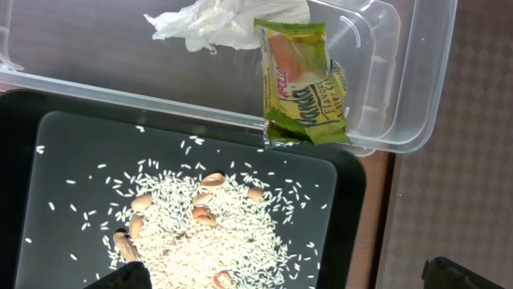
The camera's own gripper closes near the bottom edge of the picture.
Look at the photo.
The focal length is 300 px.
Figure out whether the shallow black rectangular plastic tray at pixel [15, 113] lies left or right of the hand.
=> Left.
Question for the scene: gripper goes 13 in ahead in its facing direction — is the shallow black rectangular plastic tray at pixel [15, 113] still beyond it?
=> No.
